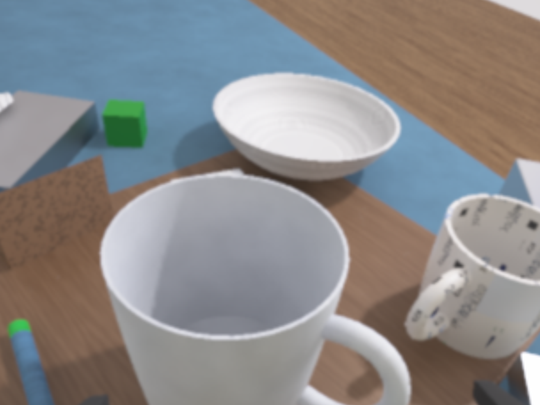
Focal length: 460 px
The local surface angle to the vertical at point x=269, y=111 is 46 deg.
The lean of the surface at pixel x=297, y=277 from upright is 4 deg.
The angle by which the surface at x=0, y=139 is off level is 0 deg.
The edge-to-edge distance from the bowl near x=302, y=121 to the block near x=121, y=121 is 6.2 centimeters.
